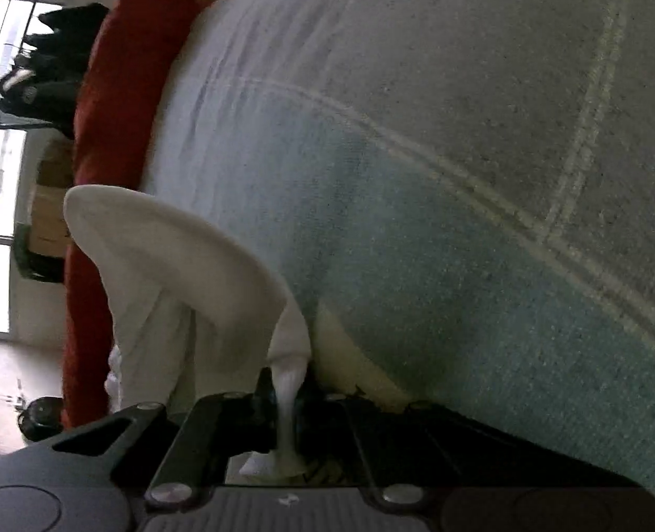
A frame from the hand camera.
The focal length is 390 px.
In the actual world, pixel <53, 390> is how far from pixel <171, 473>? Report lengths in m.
2.928 m.
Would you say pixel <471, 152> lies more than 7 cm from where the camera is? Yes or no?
Yes.
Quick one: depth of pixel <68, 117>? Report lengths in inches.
46.8 in.
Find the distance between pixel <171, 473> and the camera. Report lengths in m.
0.061 m.
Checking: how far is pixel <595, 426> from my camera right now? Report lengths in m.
0.068 m.
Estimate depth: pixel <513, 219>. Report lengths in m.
0.094 m.
